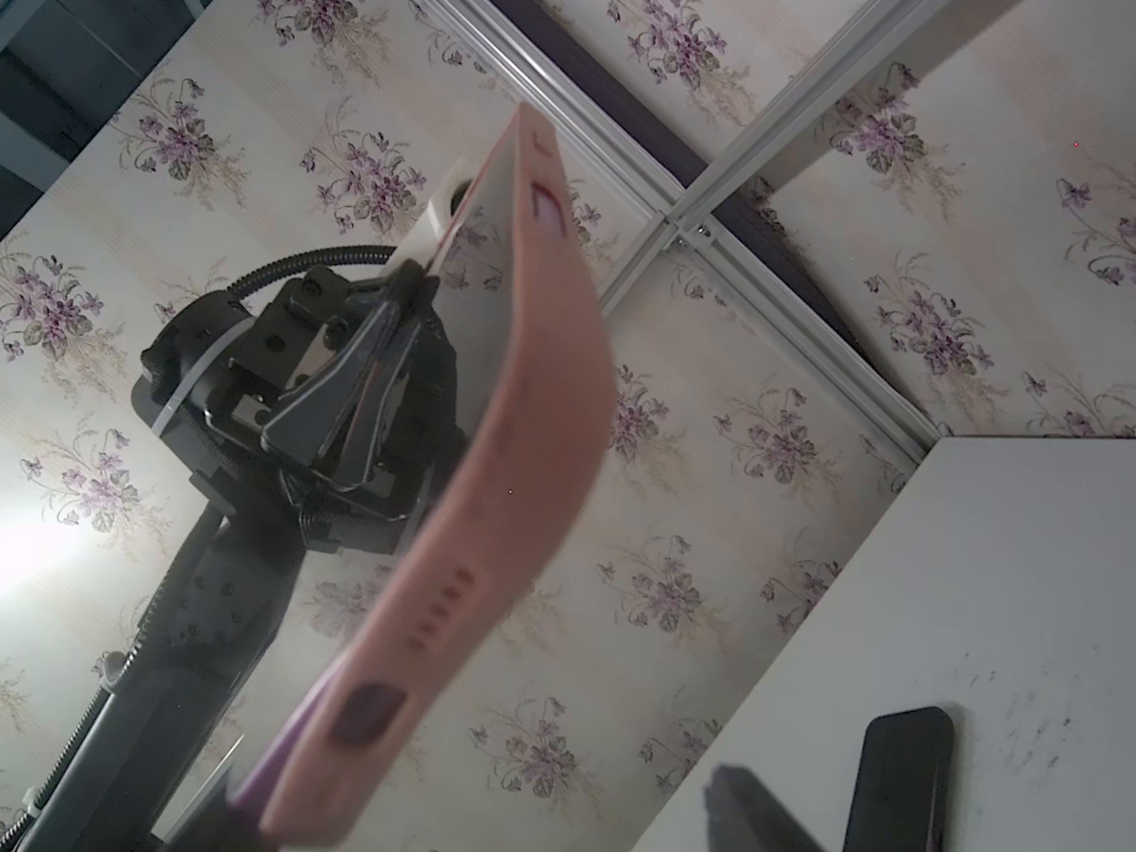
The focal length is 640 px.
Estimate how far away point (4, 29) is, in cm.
214.6
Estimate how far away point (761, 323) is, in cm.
76.9
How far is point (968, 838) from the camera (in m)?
0.42
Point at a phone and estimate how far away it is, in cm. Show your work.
Location: (889, 844)
Edges: (849, 816), (945, 823)
Size in the image = sqrt((945 - 849)^2 + (823 - 816)^2) = 96 px
Physical size: about 6.5 cm
Distance from the camera = focal length * physical size / size in the image = 640 * 6.5 / 96 = 43.3 cm
